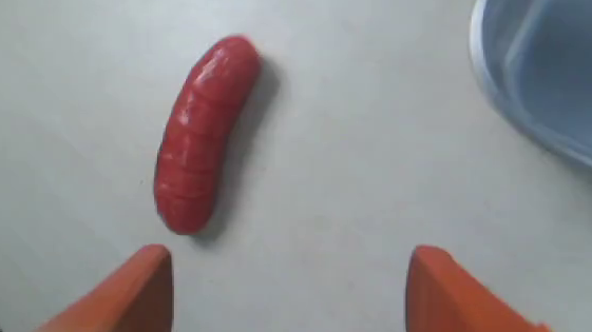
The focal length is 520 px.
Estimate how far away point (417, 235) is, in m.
0.219
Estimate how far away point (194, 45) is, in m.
0.259
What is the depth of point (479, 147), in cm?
21.6
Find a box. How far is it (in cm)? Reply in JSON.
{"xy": [566, 41], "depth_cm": 21.2}
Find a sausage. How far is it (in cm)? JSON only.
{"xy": [205, 134], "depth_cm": 22.9}
